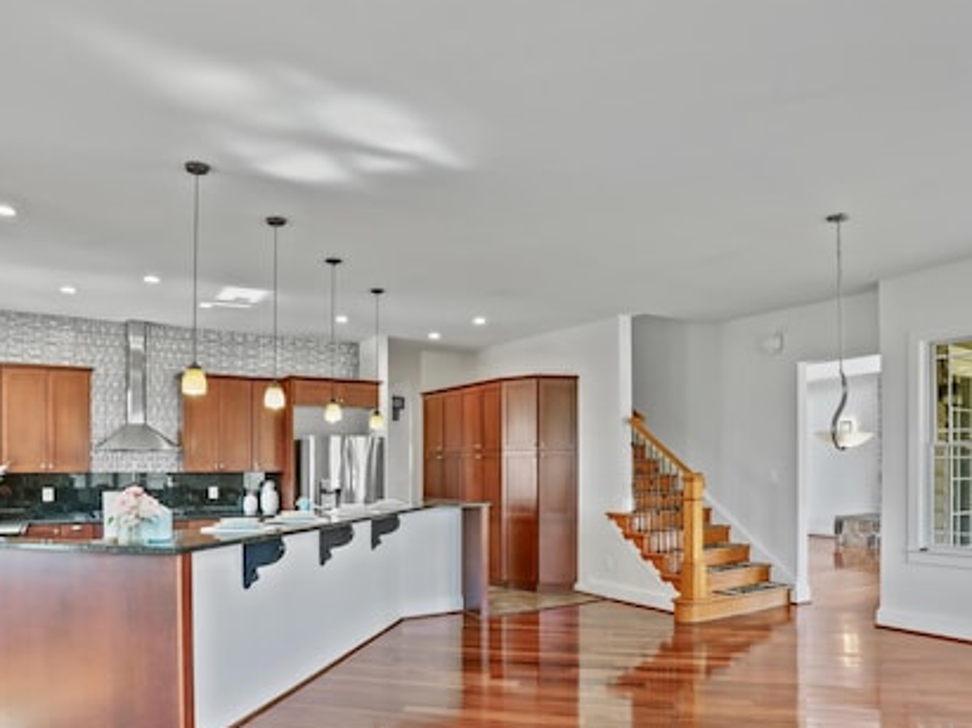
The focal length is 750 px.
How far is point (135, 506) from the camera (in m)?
3.137
